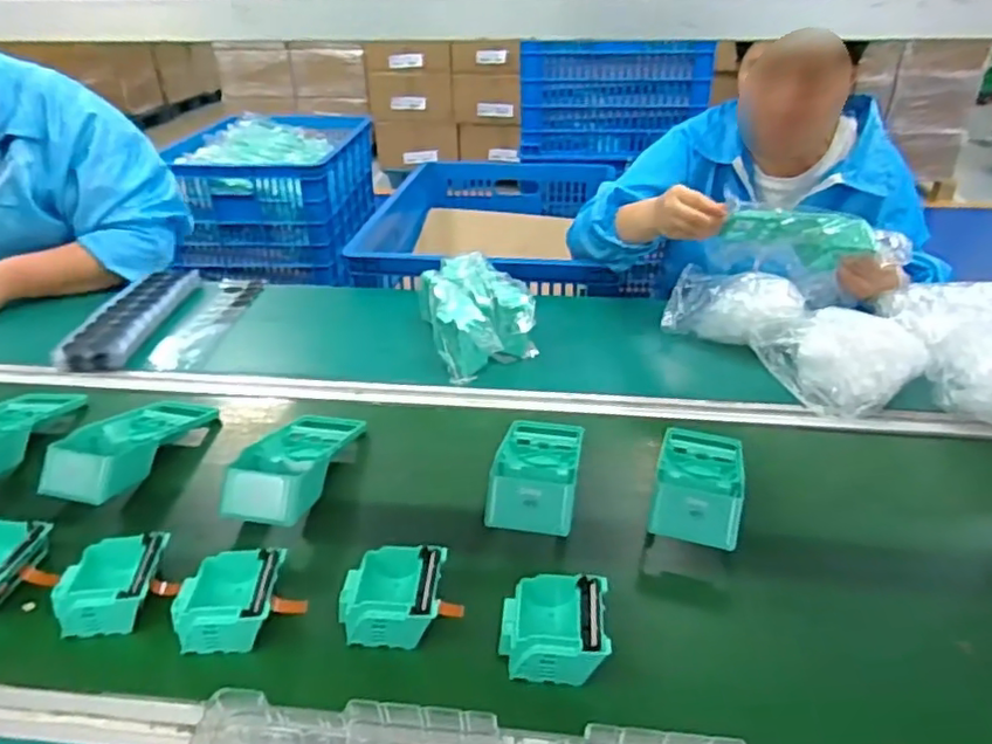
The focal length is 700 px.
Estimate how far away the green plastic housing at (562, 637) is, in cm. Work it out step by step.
Endpoints: (498, 641), (611, 641)
Actual size ≈ 8.8 cm
Size in the image = 611 - 498 = 113 px
Depth = focal length × actual size / size in the image = 700 × 8.8 / 113 = 54.5 cm
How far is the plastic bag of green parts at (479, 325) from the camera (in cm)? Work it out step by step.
Endpoints: (463, 254), (505, 362)
Actual size ≈ 16.1 cm
Size in the image = √((505 - 463)² + (362 - 254)²) = 116 px
Depth = focal length × actual size / size in the image = 700 × 16.1 / 116 = 97.2 cm
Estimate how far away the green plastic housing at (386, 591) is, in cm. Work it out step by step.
Endpoints: (338, 600), (439, 600)
Actual size ≈ 8.2 cm
Size in the image = 439 - 338 = 101 px
Depth = focal length × actual size / size in the image = 700 × 8.2 / 101 = 56.8 cm
